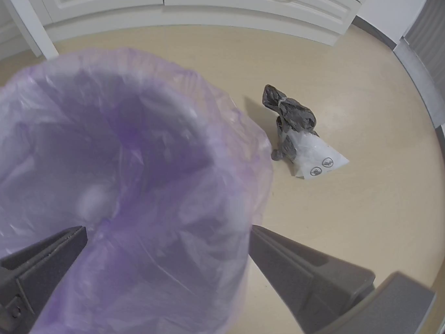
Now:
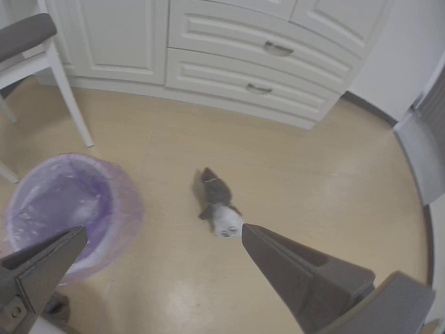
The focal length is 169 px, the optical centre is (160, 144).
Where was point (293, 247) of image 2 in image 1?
on the gripper
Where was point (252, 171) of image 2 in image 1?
[302, 90]
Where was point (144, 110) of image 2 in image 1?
[143, 41]
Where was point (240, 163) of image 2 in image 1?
[287, 83]
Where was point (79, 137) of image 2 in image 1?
hidden
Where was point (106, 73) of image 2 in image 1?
[79, 8]
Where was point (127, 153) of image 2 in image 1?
hidden
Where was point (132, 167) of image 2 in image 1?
hidden
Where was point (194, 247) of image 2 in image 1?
[277, 202]
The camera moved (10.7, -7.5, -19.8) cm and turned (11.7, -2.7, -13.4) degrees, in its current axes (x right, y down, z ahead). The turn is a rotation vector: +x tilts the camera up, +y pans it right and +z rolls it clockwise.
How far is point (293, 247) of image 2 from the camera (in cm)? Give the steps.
Same point in image 1: it moves with the camera, so can't triangulate
Estimated depth ≈ 5.3 cm
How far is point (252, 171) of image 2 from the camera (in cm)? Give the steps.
Same point in image 1: (302, 90)
Lens distortion: too large to triangulate
Estimated depth ≈ 58.8 cm
